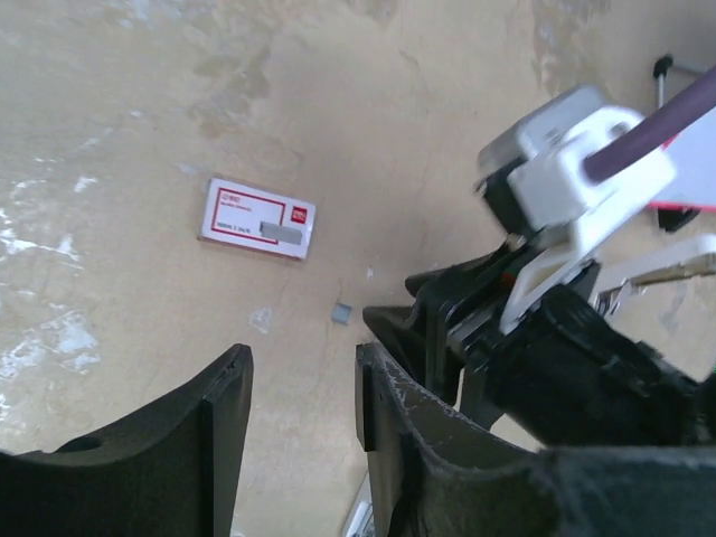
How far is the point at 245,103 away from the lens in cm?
30.9

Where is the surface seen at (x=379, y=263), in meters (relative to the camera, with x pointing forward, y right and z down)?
(0.352, 0.015, -0.004)

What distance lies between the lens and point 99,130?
272 mm

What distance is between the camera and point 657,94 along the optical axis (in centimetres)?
48.2

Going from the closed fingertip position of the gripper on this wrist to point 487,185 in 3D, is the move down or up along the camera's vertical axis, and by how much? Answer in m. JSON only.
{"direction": "up", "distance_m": 0.054}

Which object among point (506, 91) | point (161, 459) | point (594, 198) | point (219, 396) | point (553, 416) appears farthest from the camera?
point (506, 91)

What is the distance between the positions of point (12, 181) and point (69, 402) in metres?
0.13

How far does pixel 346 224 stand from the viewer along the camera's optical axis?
1.116 ft

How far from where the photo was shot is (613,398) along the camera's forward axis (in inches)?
7.31

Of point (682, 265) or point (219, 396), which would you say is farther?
point (682, 265)

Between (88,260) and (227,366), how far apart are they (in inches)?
7.83

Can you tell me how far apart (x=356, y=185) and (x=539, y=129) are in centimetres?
20.5

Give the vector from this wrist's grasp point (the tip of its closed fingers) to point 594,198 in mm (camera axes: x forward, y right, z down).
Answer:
(1, 86, -47)

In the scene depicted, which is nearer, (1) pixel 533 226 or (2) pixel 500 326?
(1) pixel 533 226

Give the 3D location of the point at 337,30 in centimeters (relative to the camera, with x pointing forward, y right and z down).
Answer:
(33.6, -1.5, -16.6)

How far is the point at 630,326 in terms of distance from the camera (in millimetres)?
470

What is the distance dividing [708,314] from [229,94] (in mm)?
528

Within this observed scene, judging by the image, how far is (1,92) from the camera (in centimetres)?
25.1

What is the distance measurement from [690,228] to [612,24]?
0.725 feet

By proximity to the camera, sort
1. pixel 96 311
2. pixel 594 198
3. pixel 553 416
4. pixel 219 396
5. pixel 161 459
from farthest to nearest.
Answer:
pixel 96 311, pixel 553 416, pixel 594 198, pixel 219 396, pixel 161 459

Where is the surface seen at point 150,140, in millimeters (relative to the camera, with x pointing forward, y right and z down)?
(284, -125, -77)

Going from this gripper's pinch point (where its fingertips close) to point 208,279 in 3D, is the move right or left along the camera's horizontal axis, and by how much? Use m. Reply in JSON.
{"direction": "left", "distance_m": 0.080}

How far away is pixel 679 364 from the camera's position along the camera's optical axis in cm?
50.2

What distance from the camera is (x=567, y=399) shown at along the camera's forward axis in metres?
0.19

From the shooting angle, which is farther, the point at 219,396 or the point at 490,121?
the point at 490,121

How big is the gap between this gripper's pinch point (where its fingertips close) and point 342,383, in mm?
201

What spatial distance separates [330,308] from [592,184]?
21.5cm
